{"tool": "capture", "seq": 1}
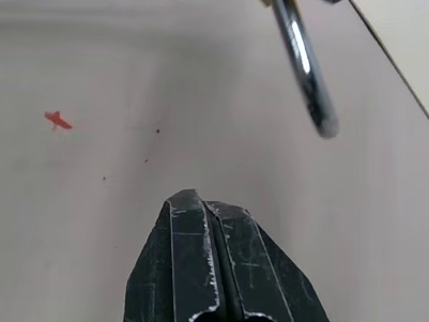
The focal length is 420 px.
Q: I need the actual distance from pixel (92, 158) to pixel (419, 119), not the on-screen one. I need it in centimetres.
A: 19.2
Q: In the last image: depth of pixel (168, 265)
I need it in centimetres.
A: 6.8
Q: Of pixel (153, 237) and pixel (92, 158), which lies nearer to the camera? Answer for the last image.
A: pixel (153, 237)
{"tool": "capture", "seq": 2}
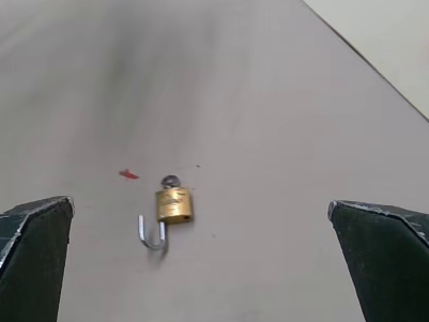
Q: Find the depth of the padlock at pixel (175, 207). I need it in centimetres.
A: 25.0
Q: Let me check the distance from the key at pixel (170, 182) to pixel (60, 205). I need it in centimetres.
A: 17.7
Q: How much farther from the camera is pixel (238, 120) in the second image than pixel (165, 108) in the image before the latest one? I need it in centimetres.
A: 8.6
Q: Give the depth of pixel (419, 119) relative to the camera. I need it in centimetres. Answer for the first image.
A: 26.3
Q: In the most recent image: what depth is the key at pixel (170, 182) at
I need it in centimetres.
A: 26.8
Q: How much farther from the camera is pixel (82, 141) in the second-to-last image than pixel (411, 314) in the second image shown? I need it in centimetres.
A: 12.2
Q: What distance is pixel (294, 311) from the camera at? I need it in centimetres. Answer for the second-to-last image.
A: 6.3
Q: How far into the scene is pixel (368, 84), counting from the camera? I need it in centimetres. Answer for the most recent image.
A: 32.1
